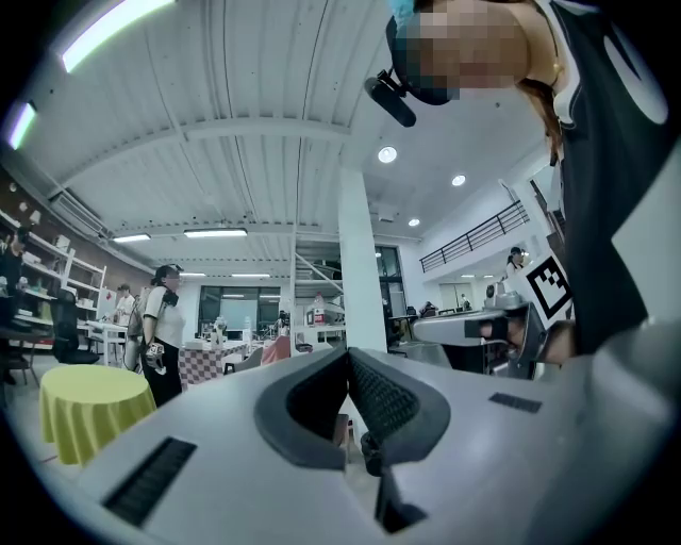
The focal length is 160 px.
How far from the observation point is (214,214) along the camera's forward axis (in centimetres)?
236.6

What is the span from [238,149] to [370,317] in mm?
2303

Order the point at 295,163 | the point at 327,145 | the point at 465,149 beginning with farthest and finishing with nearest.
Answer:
the point at 465,149 → the point at 295,163 → the point at 327,145

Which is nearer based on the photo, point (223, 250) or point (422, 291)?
point (223, 250)

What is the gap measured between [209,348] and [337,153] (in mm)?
2749

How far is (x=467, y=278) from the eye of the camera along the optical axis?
24.994 ft

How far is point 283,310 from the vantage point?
16.397 ft

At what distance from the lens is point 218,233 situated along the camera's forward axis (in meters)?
2.34

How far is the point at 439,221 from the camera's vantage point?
716.5 cm

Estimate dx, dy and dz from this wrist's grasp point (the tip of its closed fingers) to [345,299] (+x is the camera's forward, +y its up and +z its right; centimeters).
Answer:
(125.8, -20.5, 1.2)

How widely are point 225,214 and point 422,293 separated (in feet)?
26.65

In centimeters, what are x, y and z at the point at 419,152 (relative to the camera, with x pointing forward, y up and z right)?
(372.6, 333.4, 218.2)

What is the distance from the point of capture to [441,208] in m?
6.20

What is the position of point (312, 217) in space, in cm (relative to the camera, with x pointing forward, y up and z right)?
(290.1, 97.6, -57.5)

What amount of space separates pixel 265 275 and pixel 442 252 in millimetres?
7484

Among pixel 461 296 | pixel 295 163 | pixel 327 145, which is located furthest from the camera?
pixel 461 296

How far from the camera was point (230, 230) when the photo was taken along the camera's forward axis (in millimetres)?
2345

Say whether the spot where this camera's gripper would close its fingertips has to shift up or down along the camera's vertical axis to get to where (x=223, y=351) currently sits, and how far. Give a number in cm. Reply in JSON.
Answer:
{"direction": "down", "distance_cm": 89.8}

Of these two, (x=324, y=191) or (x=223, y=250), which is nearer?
(x=324, y=191)

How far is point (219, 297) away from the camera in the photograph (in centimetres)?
462.5

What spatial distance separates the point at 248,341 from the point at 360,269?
17.508ft

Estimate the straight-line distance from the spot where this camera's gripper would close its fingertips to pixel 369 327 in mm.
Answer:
1156

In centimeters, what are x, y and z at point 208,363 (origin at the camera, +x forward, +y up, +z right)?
(131.8, -104.2, -149.5)

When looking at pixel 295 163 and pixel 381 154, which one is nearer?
pixel 295 163

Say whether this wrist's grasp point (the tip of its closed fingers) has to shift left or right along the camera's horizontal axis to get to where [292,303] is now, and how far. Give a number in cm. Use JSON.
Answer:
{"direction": "left", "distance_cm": 43.6}

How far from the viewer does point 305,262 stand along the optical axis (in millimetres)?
1446

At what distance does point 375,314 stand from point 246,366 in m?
1.57
